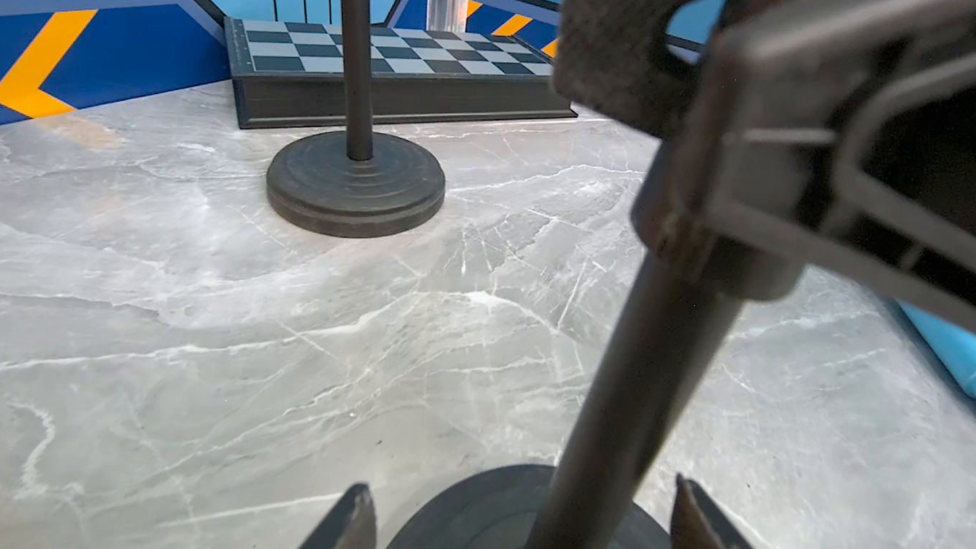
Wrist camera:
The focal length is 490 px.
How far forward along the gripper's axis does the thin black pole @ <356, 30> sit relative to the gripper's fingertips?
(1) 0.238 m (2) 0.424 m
1
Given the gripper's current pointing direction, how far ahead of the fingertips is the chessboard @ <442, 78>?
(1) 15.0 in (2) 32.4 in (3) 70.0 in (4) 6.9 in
1
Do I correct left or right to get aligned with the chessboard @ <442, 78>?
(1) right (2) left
2
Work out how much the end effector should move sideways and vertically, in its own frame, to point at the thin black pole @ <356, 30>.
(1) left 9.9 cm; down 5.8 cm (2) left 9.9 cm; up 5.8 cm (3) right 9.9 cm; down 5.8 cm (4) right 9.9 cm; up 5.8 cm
2
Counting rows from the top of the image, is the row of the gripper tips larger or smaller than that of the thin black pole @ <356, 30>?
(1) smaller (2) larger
2
